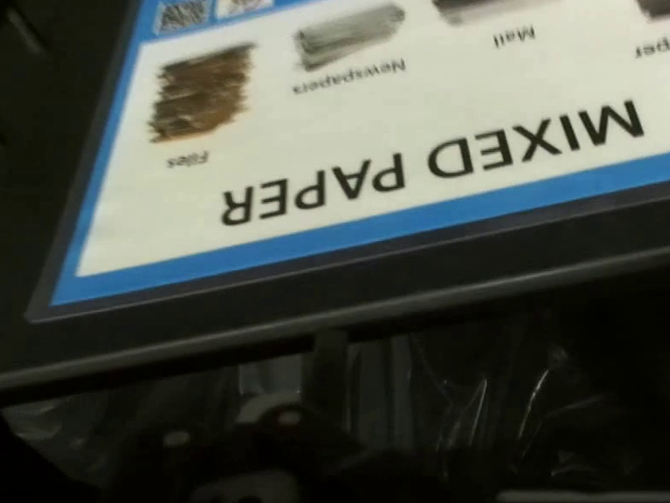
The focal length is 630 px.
[request] Between the surface at (338,332) and the surface at (170,329), how much farther out is the latter? Reply in plain English.
[reply] That's about 0.052 meters.
[request] Please give distance of the surface at (416,181) from the surface at (369,101). Reply in plain English.
[reply] Estimated: 0.049 meters.
[request] If I'm looking through this camera, how far away is the surface at (416,181)? Reply in plain English.
[reply] The camera is 0.212 meters from the surface at (416,181).
